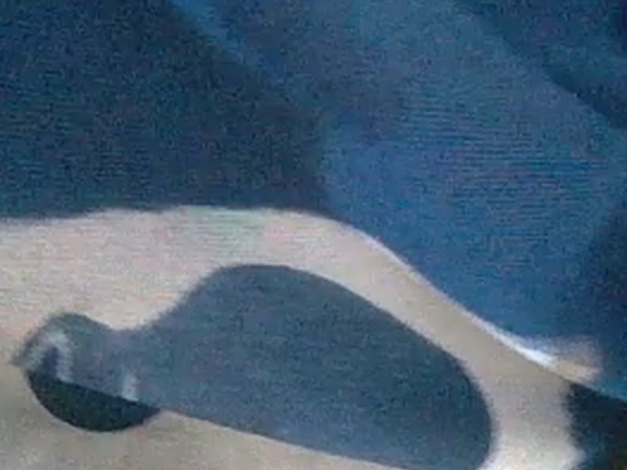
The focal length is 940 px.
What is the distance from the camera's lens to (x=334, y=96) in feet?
0.376

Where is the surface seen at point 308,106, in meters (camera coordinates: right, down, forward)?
(-0.001, -0.016, 0.115)

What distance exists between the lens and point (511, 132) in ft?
0.437

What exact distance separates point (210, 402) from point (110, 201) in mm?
29

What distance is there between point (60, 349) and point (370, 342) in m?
0.049

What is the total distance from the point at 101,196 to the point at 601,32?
4.27 inches

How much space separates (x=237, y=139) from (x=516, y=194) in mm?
42

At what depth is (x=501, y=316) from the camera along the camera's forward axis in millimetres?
134

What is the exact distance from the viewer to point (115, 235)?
0.113 meters

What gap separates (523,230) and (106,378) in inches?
2.44

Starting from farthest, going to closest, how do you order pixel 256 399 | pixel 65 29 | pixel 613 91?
pixel 613 91
pixel 256 399
pixel 65 29

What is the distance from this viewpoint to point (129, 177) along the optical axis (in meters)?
0.112

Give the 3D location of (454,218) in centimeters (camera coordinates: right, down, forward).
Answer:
(1.9, -0.2, 13.0)

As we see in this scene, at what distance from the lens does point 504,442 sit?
0.504 ft

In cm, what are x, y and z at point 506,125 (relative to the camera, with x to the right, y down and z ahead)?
(2.7, -1.5, 13.3)

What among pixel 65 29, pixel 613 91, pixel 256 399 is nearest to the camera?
pixel 65 29

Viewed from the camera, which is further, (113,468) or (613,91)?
(613,91)

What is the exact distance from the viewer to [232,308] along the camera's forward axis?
12.4 centimetres

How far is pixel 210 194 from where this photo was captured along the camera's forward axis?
119mm

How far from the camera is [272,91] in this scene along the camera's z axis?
0.114 metres

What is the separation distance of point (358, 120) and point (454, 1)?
0.024m

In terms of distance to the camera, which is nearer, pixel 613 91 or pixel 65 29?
pixel 65 29

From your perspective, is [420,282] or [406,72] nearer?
[406,72]
